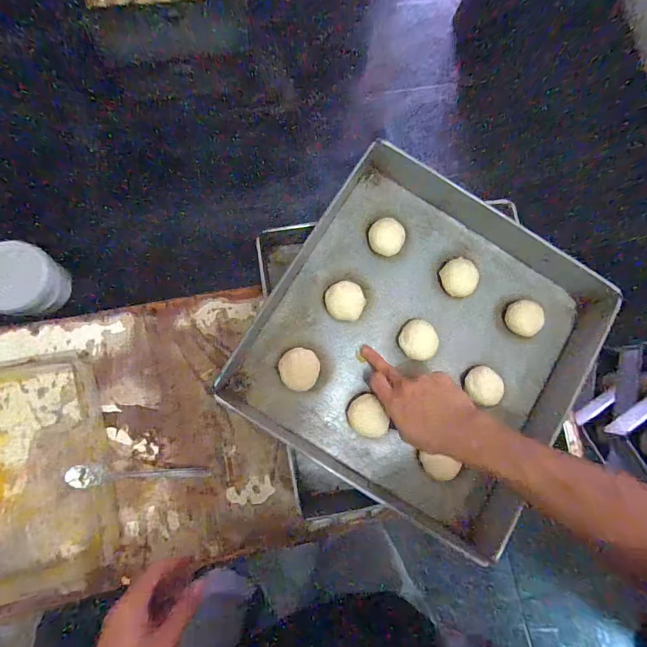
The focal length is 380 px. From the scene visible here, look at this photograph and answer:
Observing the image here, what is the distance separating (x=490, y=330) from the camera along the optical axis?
1.870 feet

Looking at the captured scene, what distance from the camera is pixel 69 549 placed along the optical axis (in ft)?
1.772

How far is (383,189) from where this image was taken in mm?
577

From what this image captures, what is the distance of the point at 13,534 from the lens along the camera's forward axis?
52.3cm

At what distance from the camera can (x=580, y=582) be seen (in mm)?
400

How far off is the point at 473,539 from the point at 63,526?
0.570 metres

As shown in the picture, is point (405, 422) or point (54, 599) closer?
point (405, 422)

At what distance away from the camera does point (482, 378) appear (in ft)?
1.728

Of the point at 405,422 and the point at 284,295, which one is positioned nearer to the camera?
the point at 405,422

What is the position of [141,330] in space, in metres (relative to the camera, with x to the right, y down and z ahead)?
(-0.280, 0.011, 0.579)

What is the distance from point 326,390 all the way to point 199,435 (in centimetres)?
21.0

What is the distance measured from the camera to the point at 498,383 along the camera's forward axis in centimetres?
52.8

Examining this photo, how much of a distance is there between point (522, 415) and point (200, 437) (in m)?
0.479

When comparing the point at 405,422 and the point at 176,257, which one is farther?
the point at 176,257

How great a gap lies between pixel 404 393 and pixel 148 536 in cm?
42.6

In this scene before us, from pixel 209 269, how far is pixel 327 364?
0.246m

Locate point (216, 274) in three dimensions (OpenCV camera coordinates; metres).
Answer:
(-0.172, -0.078, 0.603)

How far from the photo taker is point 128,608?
0.378 meters

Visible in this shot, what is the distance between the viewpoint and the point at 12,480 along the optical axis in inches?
21.07

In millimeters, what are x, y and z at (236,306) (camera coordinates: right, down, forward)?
(-138, -28, 598)

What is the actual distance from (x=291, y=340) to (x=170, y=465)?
0.261 metres
